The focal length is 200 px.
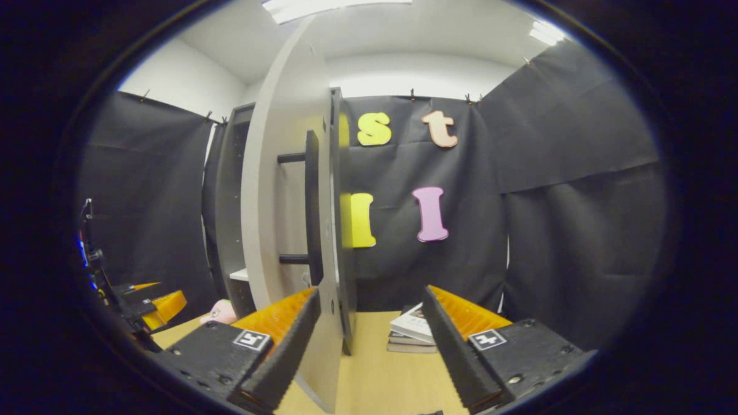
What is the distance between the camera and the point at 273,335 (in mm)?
72

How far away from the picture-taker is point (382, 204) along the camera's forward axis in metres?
1.01

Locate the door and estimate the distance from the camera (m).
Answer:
(282,191), 0.171 m

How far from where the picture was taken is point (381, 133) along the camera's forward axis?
1.05 m

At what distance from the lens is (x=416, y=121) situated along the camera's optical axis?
3.415ft

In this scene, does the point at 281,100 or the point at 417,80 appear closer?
the point at 281,100

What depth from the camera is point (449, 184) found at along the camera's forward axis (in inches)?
37.58

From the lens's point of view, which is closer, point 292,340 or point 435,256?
point 292,340

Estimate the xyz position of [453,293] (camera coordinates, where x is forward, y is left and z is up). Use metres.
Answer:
(0.916, -0.467, -0.530)

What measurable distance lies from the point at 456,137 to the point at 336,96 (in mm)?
750

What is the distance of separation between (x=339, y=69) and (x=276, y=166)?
1.66 metres

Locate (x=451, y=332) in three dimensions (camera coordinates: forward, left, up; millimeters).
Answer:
(76, -43, -73)

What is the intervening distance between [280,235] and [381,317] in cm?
92.6

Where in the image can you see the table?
[381, 370]

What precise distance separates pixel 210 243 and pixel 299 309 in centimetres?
119.8

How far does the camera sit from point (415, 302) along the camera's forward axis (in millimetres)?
941

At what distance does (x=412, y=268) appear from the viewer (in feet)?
3.12

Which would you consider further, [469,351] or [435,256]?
[435,256]

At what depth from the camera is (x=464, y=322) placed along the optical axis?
83 millimetres
